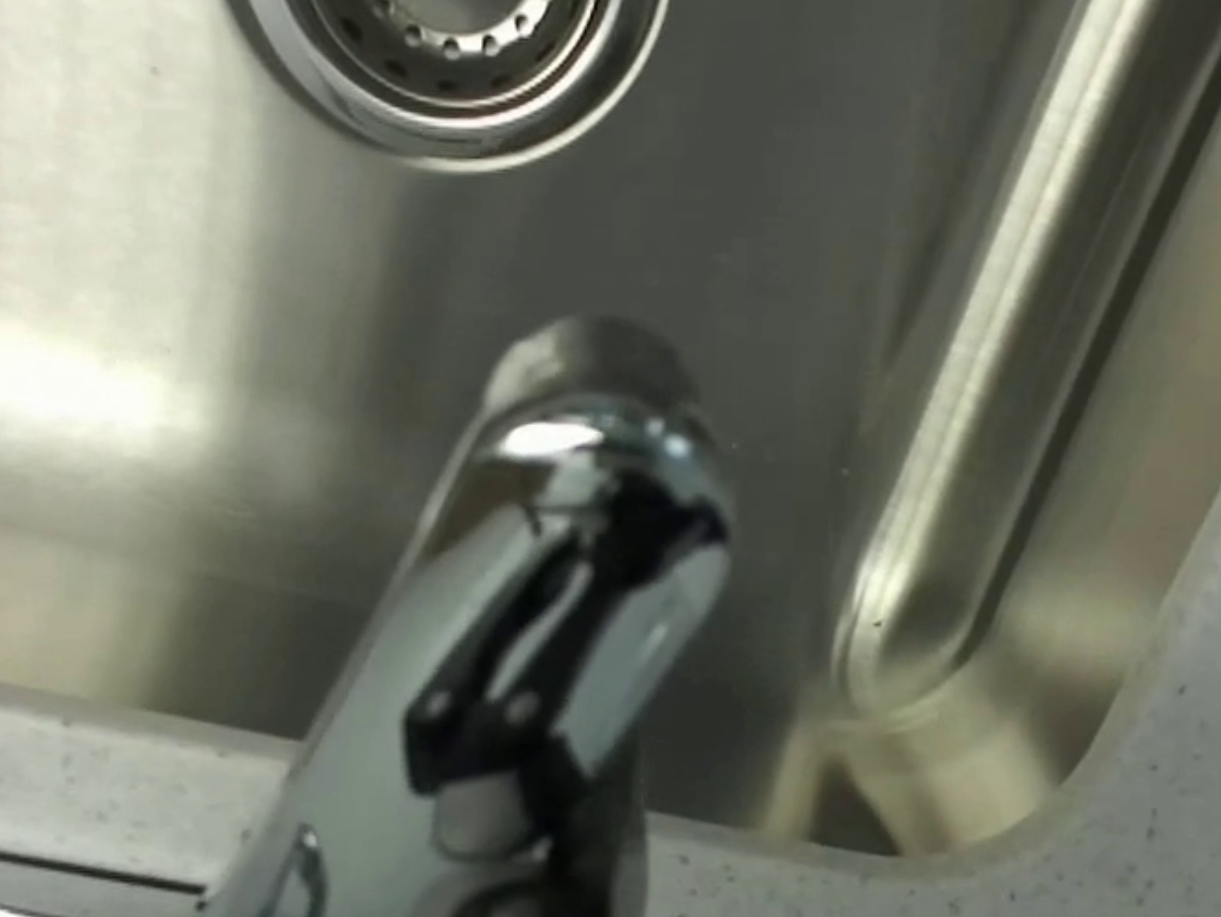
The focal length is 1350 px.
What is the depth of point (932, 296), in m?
0.410
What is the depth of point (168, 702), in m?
0.314
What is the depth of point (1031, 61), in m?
0.383
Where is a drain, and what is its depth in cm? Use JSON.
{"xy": [458, 39], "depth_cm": 37.8}
